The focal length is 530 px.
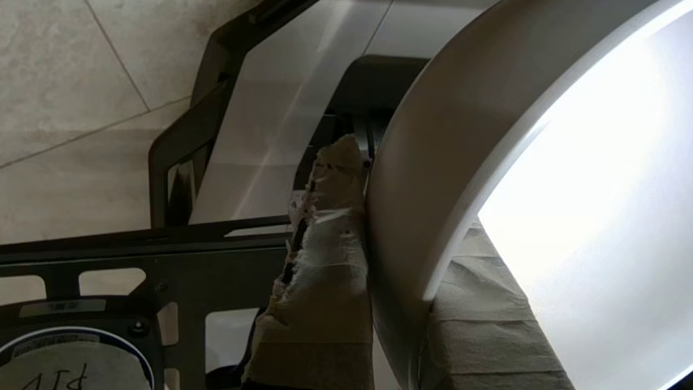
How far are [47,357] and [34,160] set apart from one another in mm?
527

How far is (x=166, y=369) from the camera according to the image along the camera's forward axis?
32.1 centimetres

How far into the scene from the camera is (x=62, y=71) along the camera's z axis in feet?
2.092

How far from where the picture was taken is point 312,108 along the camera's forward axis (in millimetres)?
477

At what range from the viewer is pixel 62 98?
657mm

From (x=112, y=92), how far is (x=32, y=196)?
200 millimetres

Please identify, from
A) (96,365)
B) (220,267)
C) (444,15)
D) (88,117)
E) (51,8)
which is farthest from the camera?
(88,117)

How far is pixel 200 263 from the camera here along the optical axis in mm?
306

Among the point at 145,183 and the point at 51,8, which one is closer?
the point at 51,8

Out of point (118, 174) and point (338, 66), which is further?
point (118, 174)

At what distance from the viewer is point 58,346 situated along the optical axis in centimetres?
26.8

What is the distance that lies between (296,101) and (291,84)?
0.015 m

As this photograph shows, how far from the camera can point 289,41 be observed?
1.458 feet

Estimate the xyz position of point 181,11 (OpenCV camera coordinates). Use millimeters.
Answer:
(-201, -221, 633)

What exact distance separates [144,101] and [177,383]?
1.503 feet

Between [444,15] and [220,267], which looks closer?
[220,267]

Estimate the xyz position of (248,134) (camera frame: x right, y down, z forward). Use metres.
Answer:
(-0.091, -0.056, 0.488)

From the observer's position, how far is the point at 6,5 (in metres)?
0.577

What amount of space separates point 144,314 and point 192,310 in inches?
1.12

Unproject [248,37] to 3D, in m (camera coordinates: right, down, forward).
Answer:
(-0.086, -0.136, 0.457)

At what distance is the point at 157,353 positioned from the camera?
0.301 metres

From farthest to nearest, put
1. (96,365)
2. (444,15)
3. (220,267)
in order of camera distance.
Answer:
(444,15) > (220,267) > (96,365)

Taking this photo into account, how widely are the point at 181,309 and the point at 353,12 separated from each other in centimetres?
27.1
